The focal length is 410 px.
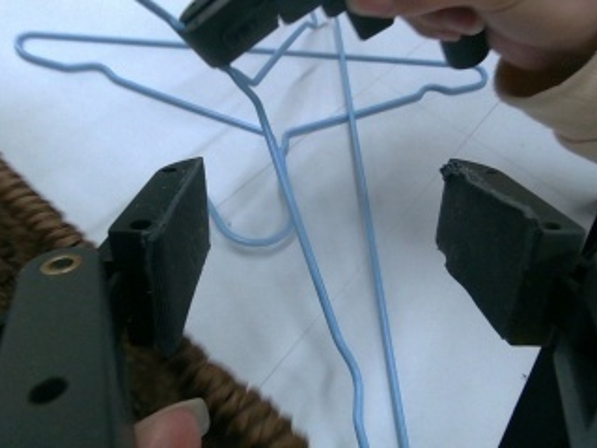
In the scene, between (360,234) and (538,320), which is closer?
(538,320)

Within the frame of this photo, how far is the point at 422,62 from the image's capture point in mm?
370

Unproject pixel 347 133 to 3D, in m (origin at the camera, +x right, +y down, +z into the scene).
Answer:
(0.038, -0.069, 0.308)

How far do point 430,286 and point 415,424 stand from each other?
0.080 meters

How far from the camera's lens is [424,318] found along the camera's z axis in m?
0.233

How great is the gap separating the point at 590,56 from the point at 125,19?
0.340 metres

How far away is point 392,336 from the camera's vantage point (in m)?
0.224

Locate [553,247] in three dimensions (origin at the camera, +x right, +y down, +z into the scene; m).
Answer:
(0.047, 0.004, 0.075)

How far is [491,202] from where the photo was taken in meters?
0.089

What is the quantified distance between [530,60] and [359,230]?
0.423 feet

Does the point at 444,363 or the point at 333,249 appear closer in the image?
the point at 444,363

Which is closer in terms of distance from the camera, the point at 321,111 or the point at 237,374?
the point at 237,374

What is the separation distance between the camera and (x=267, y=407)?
0.085 metres

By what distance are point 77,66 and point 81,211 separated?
0.438 ft

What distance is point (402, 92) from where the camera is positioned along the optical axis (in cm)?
34.6

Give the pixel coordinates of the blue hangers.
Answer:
[314,243]

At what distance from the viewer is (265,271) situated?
23.5cm

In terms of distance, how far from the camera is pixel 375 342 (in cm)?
22.1
